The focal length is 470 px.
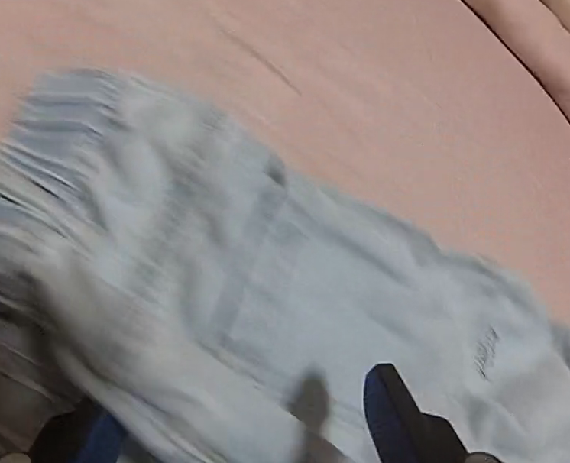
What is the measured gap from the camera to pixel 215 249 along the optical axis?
14.8cm

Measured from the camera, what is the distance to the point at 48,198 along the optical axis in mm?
124

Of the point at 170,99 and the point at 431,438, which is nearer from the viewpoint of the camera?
the point at 431,438

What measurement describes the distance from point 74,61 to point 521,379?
10.72 inches

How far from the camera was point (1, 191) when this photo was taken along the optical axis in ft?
0.389

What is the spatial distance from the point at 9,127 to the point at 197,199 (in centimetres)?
7.5

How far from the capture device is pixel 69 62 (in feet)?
0.553

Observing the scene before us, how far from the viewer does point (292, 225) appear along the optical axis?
0.548 ft

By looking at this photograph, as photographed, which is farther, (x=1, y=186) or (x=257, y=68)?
(x=257, y=68)

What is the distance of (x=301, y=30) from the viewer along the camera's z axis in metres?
0.274

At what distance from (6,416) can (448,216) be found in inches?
10.33

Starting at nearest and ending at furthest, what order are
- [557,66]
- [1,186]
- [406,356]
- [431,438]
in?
[431,438], [1,186], [406,356], [557,66]

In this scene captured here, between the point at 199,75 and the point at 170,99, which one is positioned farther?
the point at 199,75

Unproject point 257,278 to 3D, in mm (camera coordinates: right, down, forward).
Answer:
(-9, 15, 154)

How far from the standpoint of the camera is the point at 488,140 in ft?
1.239

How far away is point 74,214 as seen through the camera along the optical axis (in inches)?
4.97

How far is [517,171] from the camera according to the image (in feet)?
1.298

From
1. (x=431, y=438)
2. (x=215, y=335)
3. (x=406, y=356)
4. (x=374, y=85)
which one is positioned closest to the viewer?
(x=431, y=438)

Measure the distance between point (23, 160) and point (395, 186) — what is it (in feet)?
0.644

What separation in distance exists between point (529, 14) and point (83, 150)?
0.646 m

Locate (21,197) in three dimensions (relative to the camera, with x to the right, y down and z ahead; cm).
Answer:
(-7.6, -1.1, 12.0)

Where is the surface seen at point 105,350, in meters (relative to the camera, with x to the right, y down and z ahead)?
(-0.044, 0.029, 0.106)

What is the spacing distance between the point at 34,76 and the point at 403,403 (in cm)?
16.9
